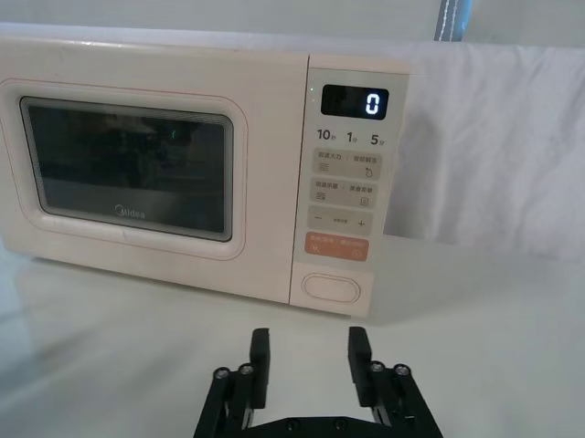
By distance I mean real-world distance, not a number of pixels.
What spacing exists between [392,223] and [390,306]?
29.0cm

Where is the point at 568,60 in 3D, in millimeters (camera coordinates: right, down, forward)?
(404, -235, 522)

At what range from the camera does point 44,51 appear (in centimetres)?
32.1

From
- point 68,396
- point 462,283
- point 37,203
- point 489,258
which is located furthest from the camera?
point 489,258

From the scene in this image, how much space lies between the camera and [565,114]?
0.543 m

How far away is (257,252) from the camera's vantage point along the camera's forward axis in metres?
0.358

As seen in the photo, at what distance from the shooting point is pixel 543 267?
523 millimetres

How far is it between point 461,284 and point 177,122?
39.1 cm

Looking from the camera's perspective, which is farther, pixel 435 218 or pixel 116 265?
pixel 435 218

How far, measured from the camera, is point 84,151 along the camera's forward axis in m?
0.360

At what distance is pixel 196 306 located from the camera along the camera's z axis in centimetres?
38.0

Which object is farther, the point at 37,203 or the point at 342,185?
the point at 37,203

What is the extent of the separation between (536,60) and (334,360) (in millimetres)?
532

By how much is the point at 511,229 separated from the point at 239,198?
1.689 feet

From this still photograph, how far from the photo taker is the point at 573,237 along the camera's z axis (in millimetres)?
599

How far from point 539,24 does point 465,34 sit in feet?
0.388

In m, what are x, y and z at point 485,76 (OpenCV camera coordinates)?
(0.301, -0.225, 0.553)

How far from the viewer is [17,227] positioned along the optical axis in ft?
1.344

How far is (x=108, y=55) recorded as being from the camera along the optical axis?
312 millimetres

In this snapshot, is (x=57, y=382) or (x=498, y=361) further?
(x=498, y=361)

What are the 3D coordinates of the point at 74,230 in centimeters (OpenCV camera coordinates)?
(-24.0, 1.0, 39.5)

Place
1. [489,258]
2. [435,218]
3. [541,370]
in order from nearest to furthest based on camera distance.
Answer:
[541,370], [489,258], [435,218]

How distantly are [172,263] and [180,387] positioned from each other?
138 millimetres
